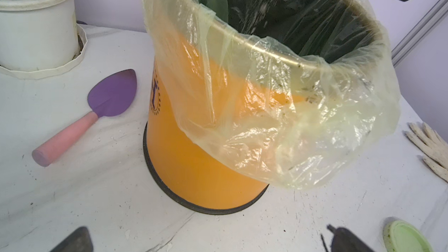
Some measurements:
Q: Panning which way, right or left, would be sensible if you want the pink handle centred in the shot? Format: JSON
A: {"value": "left"}
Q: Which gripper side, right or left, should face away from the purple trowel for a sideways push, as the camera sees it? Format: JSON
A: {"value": "right"}
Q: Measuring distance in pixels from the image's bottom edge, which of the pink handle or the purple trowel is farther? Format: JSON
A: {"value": "the purple trowel"}
